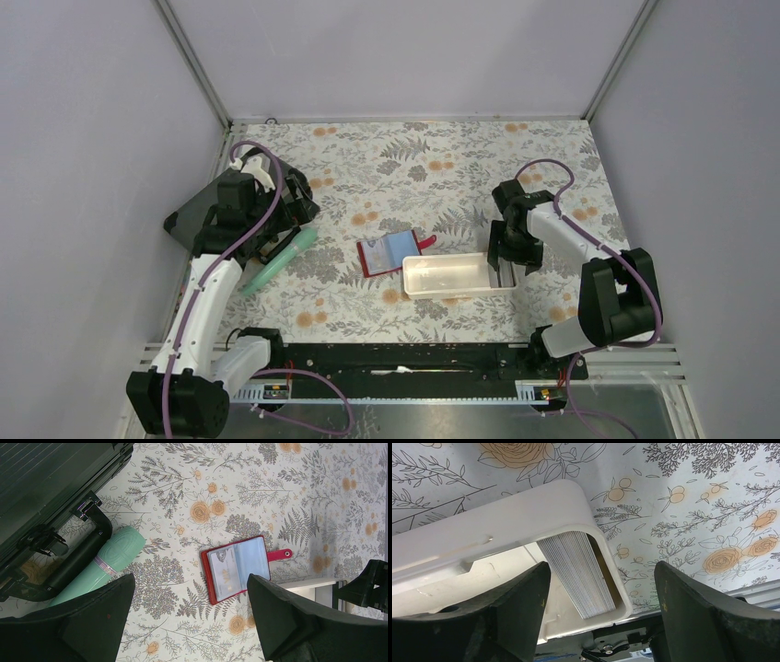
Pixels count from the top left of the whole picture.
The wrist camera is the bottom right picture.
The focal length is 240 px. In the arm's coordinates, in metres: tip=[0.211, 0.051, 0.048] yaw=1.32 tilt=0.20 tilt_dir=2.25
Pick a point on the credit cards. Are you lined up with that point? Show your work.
Credit cards: pixel (580, 570)
Where the gripper would land: (601, 566)
Offset right in the image ≈ -0.013 m
Offset up in the image ≈ 0.008 m
Image right, in the arm's axes = (cos(yaw), sin(yaw)) = (cos(1.32), sin(1.32)) = (0.248, 0.969)
Image up, in the arm's axes = (-sin(yaw), cos(yaw)) = (-0.969, 0.248)
Move = offset right × image right + offset up × image up = -0.013 × (0.248, 0.969) + 0.008 × (-0.969, 0.248) = (-0.011, -0.011) m
Goal = tip + move = (0.211, 0.051) + (-0.011, -0.011) = (0.200, 0.040) m
Distance to move = √((-0.011)² + (-0.011)²) = 0.016 m
Lined up (within 0.02 m)? 0.016 < 0.02, so yes
